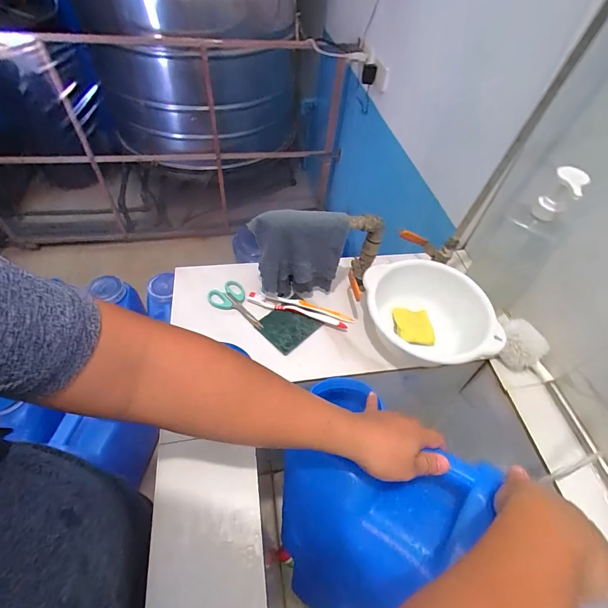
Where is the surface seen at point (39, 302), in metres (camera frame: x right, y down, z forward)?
(-0.184, -0.001, 0.235)

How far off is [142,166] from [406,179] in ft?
4.649

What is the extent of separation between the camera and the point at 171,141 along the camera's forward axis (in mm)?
1626

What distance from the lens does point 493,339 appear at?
1.670 feet

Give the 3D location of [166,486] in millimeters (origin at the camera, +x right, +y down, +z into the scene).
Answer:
(-175, 233, 428)

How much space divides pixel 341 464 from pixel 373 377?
0.194m

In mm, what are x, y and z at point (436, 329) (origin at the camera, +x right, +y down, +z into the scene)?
(241, 47, 604)

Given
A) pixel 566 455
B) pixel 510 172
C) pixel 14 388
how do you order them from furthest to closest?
pixel 510 172, pixel 566 455, pixel 14 388

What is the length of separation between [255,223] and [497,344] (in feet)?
1.343

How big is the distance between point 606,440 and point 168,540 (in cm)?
60.3

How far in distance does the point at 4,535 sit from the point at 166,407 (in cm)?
13.7

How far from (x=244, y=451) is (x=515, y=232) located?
51.7cm

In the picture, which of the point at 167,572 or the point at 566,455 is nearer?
the point at 167,572

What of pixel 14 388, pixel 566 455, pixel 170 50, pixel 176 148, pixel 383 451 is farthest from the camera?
pixel 176 148

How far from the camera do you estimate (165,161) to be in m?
1.640

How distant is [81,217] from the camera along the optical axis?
188.9 centimetres

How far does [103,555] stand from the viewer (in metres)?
0.319

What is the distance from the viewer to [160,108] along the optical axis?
5.019 feet

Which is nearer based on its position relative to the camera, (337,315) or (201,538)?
(201,538)

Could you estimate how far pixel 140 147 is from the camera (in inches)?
69.37

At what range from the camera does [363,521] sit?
41.9 cm

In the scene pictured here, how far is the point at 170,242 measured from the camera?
1933 mm

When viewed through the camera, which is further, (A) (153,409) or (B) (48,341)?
(A) (153,409)
